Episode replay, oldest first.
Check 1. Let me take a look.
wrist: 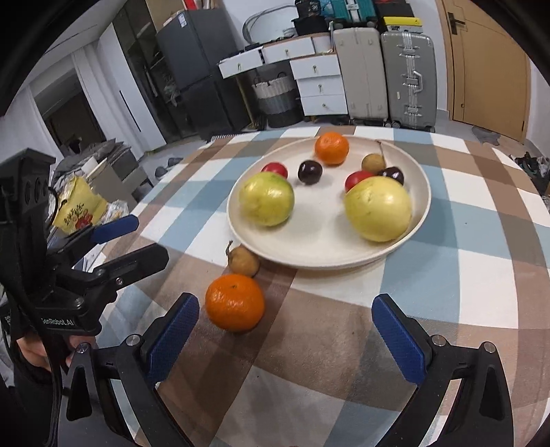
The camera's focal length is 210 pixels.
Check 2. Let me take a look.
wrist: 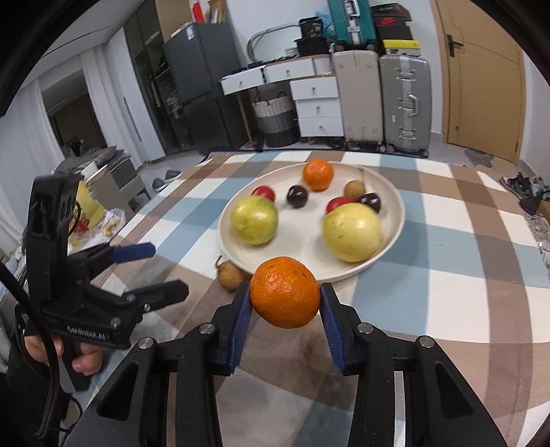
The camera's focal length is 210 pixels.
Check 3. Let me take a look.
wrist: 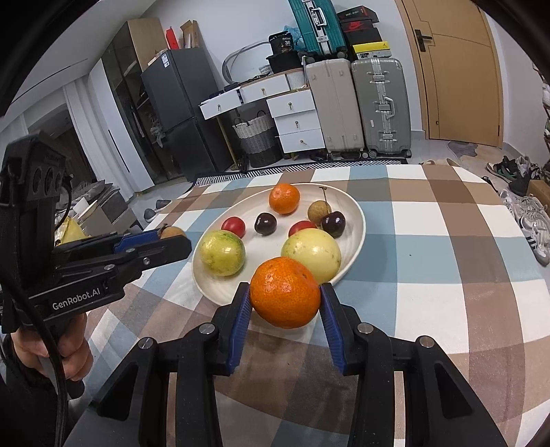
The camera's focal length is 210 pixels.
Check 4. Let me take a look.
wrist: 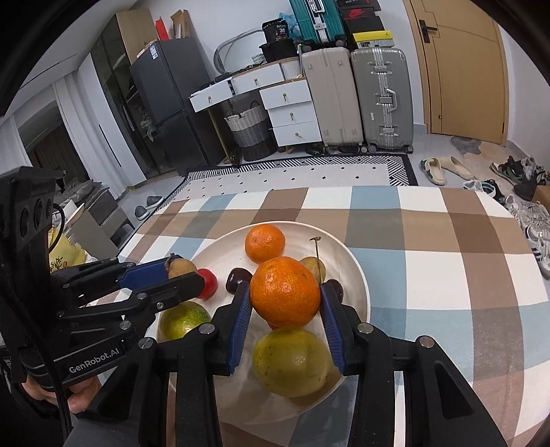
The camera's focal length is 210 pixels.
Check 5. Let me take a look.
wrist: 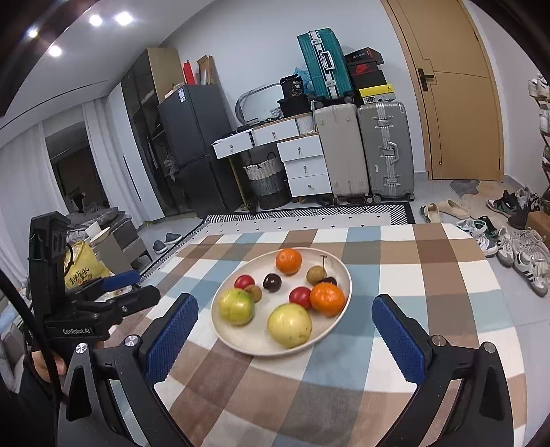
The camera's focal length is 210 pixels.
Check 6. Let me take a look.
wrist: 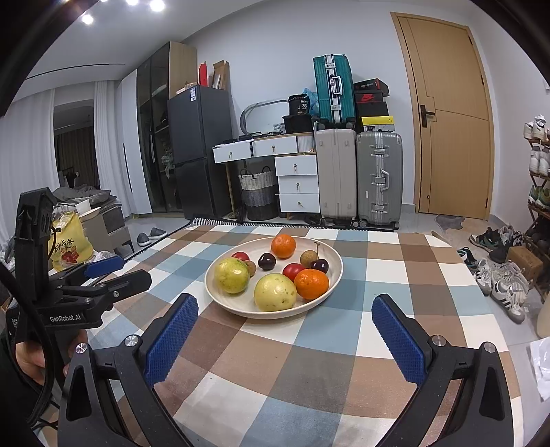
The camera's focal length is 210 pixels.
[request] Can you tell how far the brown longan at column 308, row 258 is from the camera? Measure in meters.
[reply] Looks like 0.311 m.
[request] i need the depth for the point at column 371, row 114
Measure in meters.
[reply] 1.312 m from the camera.
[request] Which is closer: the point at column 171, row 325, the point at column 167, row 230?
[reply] The point at column 171, row 325 is closer.
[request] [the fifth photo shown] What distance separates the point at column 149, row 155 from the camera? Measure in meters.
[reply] The camera is 2.201 m from the point at column 149, row 155.
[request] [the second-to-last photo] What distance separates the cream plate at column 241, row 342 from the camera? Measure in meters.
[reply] Close to 0.238 m.
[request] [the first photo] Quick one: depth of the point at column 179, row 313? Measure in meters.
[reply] That's 0.087 m.
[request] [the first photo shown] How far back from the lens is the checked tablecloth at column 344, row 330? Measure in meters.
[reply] It's roughly 0.126 m from the lens.
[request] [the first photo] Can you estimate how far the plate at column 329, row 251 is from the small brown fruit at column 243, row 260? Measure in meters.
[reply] It comes to 0.069 m.
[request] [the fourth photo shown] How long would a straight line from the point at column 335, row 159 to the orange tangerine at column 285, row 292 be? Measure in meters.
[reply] Best guess: 1.383 m.
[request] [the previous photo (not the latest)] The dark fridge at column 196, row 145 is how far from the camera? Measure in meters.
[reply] 1.786 m from the camera.
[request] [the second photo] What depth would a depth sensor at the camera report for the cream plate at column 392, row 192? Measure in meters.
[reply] That's 0.206 m.
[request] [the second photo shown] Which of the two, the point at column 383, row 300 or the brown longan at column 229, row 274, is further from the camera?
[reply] The brown longan at column 229, row 274 is further.
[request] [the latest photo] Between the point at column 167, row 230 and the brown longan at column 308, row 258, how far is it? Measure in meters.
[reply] 2.147 m
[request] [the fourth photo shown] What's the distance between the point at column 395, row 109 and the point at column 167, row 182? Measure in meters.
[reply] Somewhere around 2.320 m.
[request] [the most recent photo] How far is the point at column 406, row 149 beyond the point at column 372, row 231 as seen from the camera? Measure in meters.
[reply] 1.160 m farther.
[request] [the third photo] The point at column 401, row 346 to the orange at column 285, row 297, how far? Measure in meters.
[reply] About 0.059 m, straight-line.
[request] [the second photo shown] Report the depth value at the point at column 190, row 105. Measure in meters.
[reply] Roughly 1.669 m.
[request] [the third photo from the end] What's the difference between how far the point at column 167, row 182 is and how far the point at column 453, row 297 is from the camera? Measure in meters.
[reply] By about 1.967 m.
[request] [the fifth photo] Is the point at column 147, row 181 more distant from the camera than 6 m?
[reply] Nope
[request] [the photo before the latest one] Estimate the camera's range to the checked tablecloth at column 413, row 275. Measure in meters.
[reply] Roughly 0.258 m.
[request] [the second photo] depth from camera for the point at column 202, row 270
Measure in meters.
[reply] That's 0.216 m.
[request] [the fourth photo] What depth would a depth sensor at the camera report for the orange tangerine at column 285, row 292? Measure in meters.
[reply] Its depth is about 0.100 m.
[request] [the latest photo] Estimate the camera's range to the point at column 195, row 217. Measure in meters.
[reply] About 2.220 m.
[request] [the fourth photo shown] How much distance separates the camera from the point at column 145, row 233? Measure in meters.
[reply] It's 0.377 m away.
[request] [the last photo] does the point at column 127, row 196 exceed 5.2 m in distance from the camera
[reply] Nope
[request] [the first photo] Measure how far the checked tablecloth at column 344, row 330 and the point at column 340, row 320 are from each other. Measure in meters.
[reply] About 0.008 m apart.
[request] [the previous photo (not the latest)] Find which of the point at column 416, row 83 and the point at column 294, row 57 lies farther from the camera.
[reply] The point at column 294, row 57 is further.
